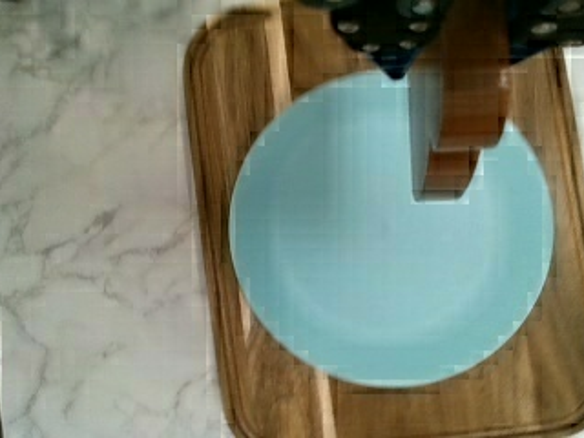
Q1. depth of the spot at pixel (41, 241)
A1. It's 20.2 inches away.

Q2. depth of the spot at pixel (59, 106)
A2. It's 20.4 inches away.

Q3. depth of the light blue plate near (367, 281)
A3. It's 17.8 inches away.

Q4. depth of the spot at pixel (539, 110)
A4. It's 17.8 inches away.

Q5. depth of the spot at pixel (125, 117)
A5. It's 20.0 inches away.

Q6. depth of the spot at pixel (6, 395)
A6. It's 20.1 inches away.

